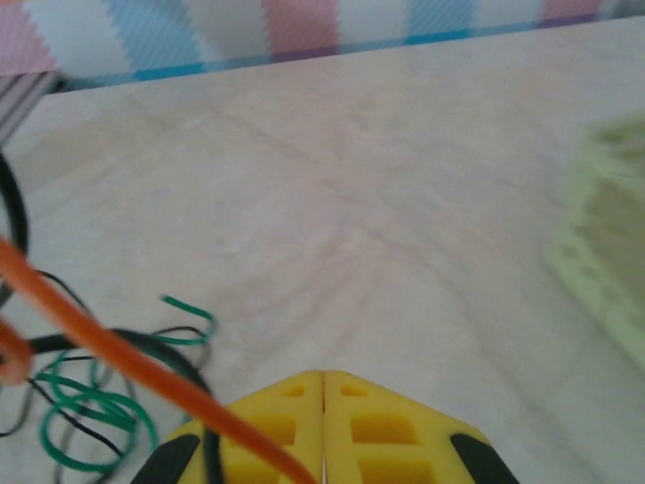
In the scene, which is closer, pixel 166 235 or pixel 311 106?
pixel 166 235

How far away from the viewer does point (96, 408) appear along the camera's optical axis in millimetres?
188

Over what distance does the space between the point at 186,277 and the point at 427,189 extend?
0.567ft

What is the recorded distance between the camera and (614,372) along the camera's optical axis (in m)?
0.182

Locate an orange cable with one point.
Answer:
(112,348)

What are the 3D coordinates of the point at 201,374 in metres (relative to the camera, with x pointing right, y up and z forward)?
(-0.058, -0.066, 0.197)

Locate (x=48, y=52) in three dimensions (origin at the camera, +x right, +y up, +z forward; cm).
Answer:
(-32.0, 22.7, 46.7)

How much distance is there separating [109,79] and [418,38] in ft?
1.306

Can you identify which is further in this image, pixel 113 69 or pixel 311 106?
pixel 113 69

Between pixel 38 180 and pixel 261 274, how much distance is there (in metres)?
0.228

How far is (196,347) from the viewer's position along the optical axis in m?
0.209

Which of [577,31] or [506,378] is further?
[577,31]

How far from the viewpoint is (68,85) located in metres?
0.495

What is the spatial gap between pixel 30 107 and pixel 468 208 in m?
0.457

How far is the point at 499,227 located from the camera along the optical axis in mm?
249

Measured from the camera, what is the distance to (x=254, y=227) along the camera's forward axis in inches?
10.54

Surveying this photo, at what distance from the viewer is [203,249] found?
0.844 feet

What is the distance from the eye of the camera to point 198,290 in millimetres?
235
